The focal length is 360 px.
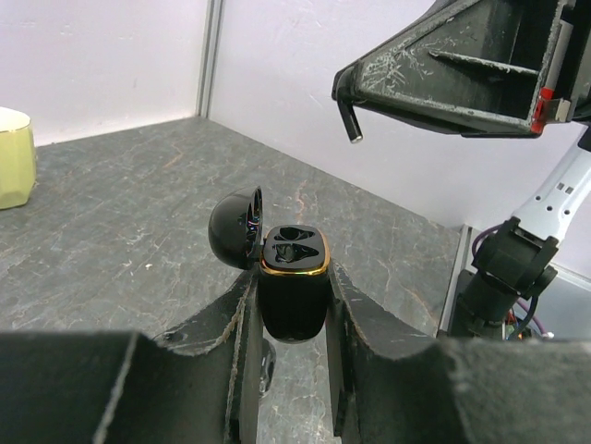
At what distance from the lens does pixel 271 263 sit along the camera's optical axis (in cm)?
11.4

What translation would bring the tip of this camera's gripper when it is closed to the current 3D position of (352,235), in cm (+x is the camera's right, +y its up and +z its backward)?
(9.2, -0.2, -49.1)

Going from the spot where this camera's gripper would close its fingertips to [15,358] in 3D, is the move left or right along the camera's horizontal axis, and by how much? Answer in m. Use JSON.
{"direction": "left", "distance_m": 0.023}

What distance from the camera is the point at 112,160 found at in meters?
0.640

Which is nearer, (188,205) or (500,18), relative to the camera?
(500,18)

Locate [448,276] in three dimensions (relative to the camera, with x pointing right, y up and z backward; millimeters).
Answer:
(249, -88, -609)

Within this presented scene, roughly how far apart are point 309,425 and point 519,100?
31.1cm

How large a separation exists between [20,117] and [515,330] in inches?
28.43

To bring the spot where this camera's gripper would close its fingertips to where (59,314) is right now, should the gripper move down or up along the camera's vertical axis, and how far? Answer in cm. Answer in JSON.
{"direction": "down", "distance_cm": 7.3}

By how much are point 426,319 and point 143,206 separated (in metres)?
0.446

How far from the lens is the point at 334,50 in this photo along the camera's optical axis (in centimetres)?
77.8

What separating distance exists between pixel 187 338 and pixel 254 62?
902mm

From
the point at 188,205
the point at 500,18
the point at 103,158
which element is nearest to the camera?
the point at 500,18

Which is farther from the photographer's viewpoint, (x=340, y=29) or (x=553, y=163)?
(x=340, y=29)

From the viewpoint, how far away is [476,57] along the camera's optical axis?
0.520ft

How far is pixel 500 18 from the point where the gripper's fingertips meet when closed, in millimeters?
141

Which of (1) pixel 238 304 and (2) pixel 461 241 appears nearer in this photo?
(1) pixel 238 304

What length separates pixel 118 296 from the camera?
399mm

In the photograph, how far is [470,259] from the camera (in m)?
0.673

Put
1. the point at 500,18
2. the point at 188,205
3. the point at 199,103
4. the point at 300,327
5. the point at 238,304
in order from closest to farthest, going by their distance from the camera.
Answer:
the point at 238,304
the point at 300,327
the point at 500,18
the point at 188,205
the point at 199,103

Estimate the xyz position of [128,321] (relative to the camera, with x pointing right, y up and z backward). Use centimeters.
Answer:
(-18.0, -10.2, -37.6)

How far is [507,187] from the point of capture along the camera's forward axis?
727mm

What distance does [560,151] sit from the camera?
2.180 ft

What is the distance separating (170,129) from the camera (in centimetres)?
82.7

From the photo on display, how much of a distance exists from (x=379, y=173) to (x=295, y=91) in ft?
0.907

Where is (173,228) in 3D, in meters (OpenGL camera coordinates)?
(-0.186, -0.006, -0.527)

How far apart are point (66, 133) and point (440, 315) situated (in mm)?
736
